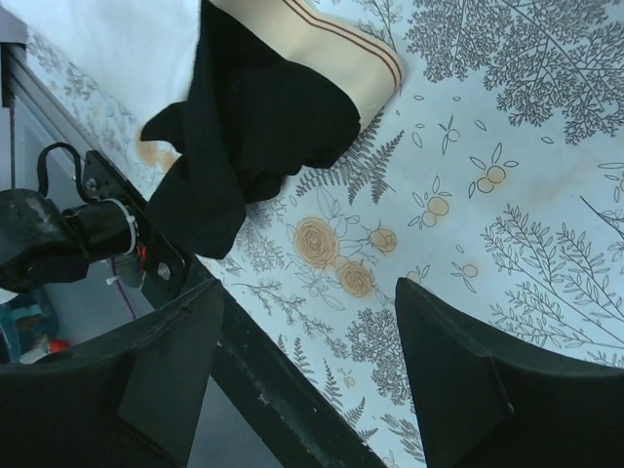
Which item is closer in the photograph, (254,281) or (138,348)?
(138,348)

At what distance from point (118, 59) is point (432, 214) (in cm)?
31.5

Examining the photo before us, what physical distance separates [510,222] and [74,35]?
16.99 inches

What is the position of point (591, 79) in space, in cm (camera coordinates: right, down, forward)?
(12.7, -7.2, 17.2)

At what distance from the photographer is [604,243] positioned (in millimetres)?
185

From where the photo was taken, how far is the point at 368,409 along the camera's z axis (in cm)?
30.5

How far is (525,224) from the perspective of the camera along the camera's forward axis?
0.668ft

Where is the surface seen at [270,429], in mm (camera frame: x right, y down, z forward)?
(-43, 195, 389)

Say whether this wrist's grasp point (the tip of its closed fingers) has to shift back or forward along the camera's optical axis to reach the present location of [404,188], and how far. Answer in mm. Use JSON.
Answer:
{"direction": "forward", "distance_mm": 89}

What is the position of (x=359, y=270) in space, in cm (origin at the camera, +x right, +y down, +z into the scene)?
(3.3, 2.3, 27.4)

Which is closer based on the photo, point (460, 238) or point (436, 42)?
point (436, 42)

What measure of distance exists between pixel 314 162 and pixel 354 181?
0.05 m

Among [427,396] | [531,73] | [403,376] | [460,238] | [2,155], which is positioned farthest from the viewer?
[2,155]

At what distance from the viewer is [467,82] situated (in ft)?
0.66

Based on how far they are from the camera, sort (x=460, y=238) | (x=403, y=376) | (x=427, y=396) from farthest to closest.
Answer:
(x=403, y=376)
(x=460, y=238)
(x=427, y=396)

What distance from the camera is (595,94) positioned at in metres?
0.17

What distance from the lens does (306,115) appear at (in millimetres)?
210

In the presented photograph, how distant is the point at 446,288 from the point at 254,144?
0.15 meters

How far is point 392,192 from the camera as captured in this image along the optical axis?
24.3cm

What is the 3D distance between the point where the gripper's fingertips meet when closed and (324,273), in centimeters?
14.5

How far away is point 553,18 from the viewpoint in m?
0.17

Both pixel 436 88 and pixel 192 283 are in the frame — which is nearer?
pixel 436 88

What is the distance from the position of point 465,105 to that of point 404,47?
4.9 centimetres

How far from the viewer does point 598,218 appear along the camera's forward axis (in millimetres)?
184

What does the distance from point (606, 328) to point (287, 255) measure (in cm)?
21.0

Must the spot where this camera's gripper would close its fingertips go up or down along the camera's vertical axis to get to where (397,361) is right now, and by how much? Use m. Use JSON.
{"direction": "down", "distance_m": 0.070}

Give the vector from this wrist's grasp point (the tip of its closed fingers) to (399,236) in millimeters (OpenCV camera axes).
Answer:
(58, -20, 99)
